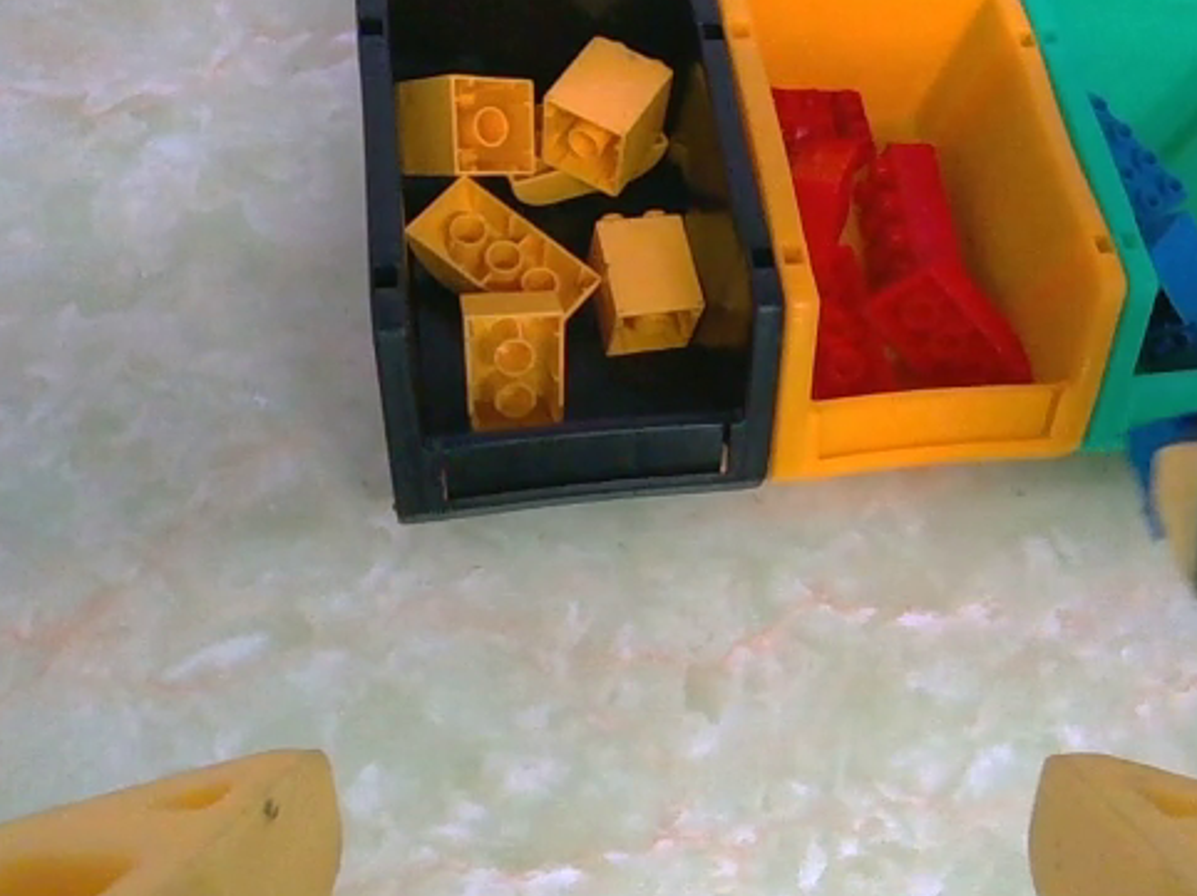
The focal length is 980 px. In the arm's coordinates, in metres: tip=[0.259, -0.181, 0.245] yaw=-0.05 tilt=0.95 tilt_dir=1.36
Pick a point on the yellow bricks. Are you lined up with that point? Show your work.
Yellow bricks: at (527, 251)
Spot straight below the gripper: (521, 826)
Error right in the image ~ -0.015 m
Error up in the image ~ 0.193 m
Image right, in the arm's axes = (cos(yaw), sin(yaw)) = (cos(-0.05), sin(-0.05)) = (0.999, -0.050)
Image up, in the arm's axes = (-sin(yaw), cos(yaw)) = (0.050, 0.999)
Move = error right * image right + error up * image up = -0.015 * (0.999, -0.050) + 0.193 * (0.050, 0.999) = (-0.005, 0.194) m
Goal = tip + move = (0.259, -0.181) + (-0.005, 0.194) = (0.254, 0.013) m
Length of the move = sqrt((-0.005)**2 + 0.194**2) = 0.194 m
Lined up (within 0.02 m)? 0.194 >= 0.02, so no
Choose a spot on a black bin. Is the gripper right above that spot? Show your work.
Black bin: at (413, 373)
Spot straight below the gripper: (521, 826)
Error right in the image ~ -0.045 m
Error up in the image ~ 0.118 m
Image right, in the arm's axes = (cos(yaw), sin(yaw)) = (cos(-0.05), sin(-0.05)) = (0.999, -0.050)
Image up, in the arm's axes = (-sin(yaw), cos(yaw)) = (0.050, 0.999)
Move = error right * image right + error up * image up = -0.045 * (0.999, -0.050) + 0.118 * (0.050, 0.999) = (-0.039, 0.120) m
Goal = tip + move = (0.259, -0.181) + (-0.039, 0.120) = (0.220, -0.061) m
Length of the move = sqrt((-0.039)**2 + 0.120**2) = 0.126 m
Lined up (within 0.02 m)? 0.126 >= 0.02, so no
